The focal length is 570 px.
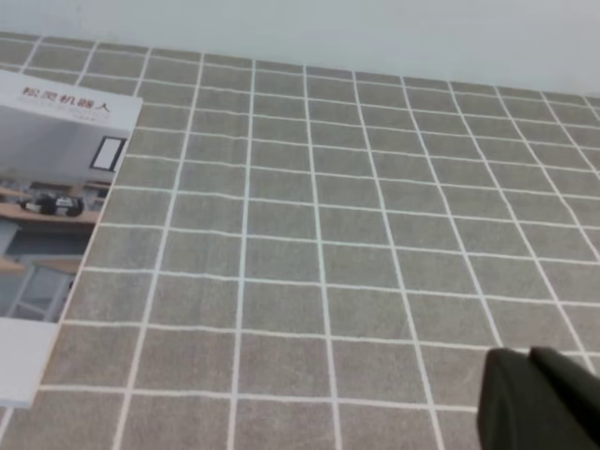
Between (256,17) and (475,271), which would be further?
(256,17)

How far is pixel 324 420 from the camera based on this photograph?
269mm

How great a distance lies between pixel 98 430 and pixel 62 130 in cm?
24.7

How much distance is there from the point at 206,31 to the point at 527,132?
0.315m

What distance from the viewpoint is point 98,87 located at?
0.478 meters

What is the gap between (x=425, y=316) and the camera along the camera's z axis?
0.331 meters

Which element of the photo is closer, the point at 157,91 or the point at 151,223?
the point at 151,223

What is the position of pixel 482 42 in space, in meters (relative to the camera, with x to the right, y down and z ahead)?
(0.189, -0.196, 0.565)

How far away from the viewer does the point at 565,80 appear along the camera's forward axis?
596 millimetres

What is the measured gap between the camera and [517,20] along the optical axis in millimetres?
552

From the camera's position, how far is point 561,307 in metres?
0.354

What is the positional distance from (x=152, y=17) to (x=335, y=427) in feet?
1.399

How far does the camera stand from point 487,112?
550 mm

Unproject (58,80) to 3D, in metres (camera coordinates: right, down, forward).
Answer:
(-0.192, -0.134, 0.477)

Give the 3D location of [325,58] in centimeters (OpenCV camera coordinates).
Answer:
(3.5, -18.2, 57.0)

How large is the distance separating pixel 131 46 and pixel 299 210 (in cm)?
27.3

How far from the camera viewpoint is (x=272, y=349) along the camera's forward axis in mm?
297

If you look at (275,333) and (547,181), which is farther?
(547,181)

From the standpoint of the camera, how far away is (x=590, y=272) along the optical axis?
38.6cm

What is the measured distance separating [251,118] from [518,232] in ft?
0.752

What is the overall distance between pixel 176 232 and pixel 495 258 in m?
0.210
